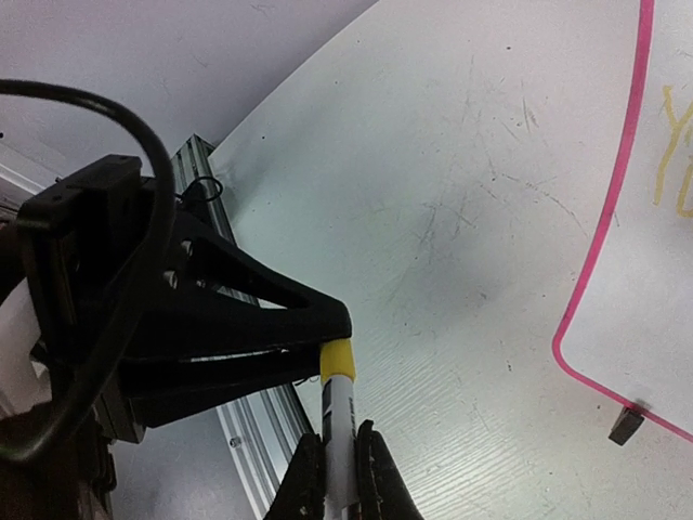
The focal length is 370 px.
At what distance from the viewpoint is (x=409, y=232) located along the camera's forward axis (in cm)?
34.1

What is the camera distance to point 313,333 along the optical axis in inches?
4.95

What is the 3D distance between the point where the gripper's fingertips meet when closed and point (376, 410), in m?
0.229

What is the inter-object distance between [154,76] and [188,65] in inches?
2.19

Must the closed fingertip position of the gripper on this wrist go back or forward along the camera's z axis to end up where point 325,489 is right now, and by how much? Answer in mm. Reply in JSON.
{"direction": "back", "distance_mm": 20}

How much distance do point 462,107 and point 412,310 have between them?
0.212 m

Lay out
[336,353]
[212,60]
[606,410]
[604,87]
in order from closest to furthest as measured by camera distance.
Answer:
1. [336,353]
2. [606,410]
3. [604,87]
4. [212,60]

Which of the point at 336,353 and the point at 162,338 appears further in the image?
the point at 336,353

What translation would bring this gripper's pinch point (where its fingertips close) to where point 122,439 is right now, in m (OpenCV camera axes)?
(-0.086, 0.018, 0.022)

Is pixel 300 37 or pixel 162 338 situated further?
pixel 300 37

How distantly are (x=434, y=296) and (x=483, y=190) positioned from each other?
0.104 metres

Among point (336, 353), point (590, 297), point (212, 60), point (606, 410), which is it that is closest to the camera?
point (336, 353)

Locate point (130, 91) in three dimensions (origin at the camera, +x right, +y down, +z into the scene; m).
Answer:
(-0.319, -0.258, 0.469)

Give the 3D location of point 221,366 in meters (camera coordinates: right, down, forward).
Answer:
(-0.040, 0.036, 0.120)

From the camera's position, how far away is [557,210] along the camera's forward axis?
10.63 inches

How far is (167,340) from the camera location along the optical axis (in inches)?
4.00

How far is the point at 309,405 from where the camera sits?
0.344 metres

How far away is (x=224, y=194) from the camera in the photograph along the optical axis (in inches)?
20.52

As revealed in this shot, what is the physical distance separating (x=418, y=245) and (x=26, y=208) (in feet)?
0.982

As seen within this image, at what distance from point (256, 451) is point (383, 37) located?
0.531 meters

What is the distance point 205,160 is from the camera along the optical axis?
573mm

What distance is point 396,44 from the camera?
42.7cm

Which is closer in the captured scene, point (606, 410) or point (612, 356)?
point (612, 356)

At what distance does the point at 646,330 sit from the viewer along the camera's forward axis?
0.495 feet

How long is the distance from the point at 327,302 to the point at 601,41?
1.292ft

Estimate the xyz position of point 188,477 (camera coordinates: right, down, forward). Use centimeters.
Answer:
(-19.1, 27.5, 39.4)

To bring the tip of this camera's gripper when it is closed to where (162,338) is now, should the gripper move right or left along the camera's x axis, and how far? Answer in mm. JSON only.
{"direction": "left", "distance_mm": 55}
